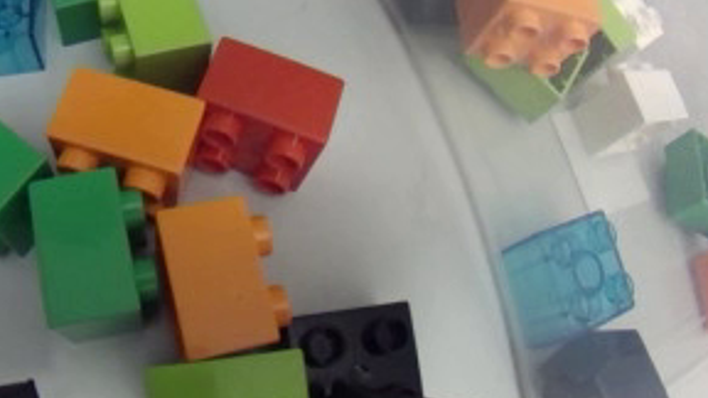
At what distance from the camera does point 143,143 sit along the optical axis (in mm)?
112

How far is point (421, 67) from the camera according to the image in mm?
176

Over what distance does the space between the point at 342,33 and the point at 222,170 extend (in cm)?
6.8

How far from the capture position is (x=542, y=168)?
13.2 centimetres

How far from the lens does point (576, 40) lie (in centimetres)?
10.9

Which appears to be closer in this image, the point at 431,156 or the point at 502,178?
the point at 502,178

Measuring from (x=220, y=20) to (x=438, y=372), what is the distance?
0.123 m

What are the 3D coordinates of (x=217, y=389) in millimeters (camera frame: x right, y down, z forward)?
(-25, 36, 99)

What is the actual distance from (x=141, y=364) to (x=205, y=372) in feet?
0.113

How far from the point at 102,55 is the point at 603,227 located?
0.460 ft

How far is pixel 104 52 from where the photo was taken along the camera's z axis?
5.86 inches

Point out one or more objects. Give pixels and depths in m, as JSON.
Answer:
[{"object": "black brick", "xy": [365, 355], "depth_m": 0.121}]

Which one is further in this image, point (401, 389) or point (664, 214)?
point (401, 389)

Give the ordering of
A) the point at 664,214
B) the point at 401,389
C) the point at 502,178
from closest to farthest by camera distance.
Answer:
the point at 664,214, the point at 401,389, the point at 502,178

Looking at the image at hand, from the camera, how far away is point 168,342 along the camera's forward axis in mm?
128

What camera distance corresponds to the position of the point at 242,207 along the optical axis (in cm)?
11.4

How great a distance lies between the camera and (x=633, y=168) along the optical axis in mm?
103

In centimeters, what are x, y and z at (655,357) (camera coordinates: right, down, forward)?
(6.6, 3.0, 10.3)
